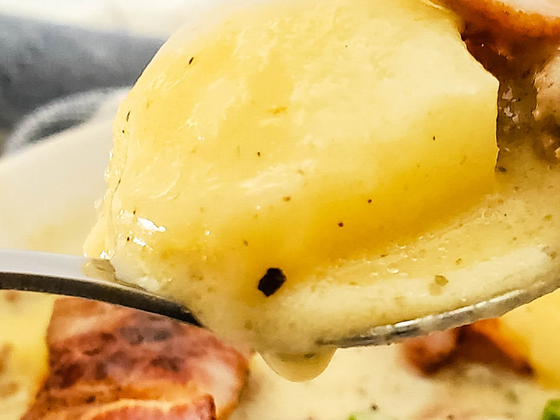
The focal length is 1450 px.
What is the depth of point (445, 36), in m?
0.12
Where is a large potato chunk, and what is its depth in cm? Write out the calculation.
Pixel: (294, 137)
Endpoints: (91, 251), (463, 47)
Size in the image = sqrt((463 - 91)**2 + (251 - 47)**2) = 424 px
Actual size ~ 3.4 cm
Distance = focal length * actual size / size in the image = 1450 * 3.4 / 424 = 11.6 cm
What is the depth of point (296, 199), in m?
0.11
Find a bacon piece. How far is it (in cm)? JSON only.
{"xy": [549, 14], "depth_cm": 12.0}
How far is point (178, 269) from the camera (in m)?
0.11
